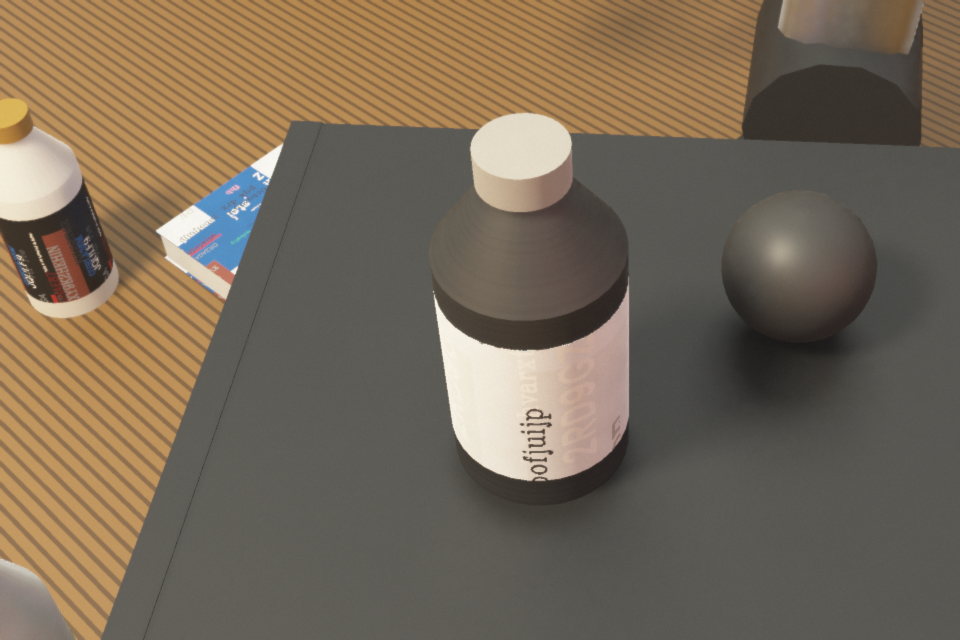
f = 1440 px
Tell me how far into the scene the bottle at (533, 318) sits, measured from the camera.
0.44 metres
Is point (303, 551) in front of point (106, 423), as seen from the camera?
yes
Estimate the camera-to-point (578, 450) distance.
0.49 metres
